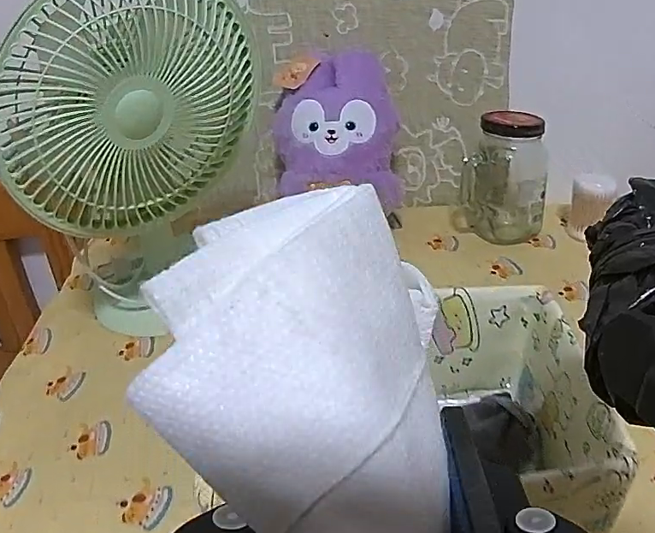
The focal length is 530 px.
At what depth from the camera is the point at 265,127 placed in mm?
628

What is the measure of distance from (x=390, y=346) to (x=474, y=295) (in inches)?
9.75

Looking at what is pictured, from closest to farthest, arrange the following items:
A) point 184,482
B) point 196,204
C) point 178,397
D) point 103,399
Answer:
point 178,397 < point 184,482 < point 103,399 < point 196,204

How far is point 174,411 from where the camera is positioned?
0.064m

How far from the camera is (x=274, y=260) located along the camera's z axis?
3.01 inches

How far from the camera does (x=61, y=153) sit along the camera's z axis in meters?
0.332

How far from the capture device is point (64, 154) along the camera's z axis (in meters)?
0.333

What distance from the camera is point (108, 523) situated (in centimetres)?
28.9

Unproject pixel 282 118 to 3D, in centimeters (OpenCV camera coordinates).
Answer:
(-5.2, -16.4, 57.0)

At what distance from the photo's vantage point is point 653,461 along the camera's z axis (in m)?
0.289

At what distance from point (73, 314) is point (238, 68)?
12.08 inches

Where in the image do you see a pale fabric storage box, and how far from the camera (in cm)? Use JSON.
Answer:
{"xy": [552, 361], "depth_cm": 28.4}

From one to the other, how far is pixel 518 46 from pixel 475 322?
0.421m

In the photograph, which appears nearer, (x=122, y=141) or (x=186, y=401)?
(x=186, y=401)

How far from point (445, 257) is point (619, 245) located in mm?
430

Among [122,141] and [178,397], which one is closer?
[178,397]

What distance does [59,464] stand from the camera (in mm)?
332

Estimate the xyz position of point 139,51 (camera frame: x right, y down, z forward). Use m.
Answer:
(-0.134, -0.150, 0.332)
